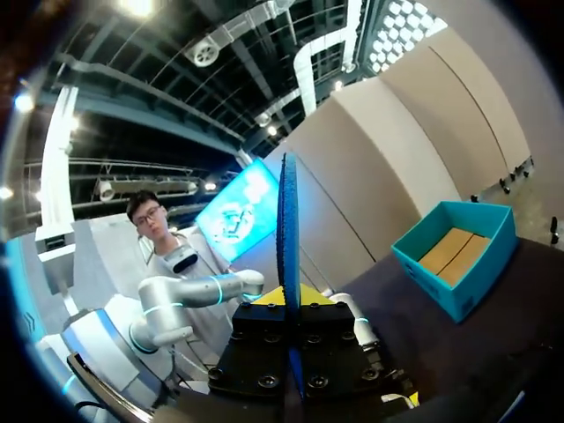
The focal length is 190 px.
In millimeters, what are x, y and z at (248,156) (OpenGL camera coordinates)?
(-1920, 2508, -7271)

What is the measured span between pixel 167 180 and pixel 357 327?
24.582ft

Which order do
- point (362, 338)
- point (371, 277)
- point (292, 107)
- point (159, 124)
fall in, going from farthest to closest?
1. point (292, 107)
2. point (159, 124)
3. point (371, 277)
4. point (362, 338)

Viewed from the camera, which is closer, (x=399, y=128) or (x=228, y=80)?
(x=399, y=128)

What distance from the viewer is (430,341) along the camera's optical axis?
0.949 ft

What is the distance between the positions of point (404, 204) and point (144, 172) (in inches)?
273.22

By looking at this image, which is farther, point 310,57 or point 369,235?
point 310,57

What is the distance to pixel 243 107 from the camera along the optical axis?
6250 millimetres

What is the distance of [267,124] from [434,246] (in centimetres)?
769.1

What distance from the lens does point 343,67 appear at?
5.23 meters

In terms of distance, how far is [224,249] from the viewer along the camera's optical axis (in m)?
1.88

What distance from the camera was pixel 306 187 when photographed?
188.8cm

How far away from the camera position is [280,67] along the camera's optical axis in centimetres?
504.3

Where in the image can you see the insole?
[288,221]

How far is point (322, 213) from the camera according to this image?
1.91 metres

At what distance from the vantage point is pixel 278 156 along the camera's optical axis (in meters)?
1.93

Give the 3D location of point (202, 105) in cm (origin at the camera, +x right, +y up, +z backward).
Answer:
(-308.6, 373.9, -484.9)

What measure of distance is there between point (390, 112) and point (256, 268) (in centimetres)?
224.8
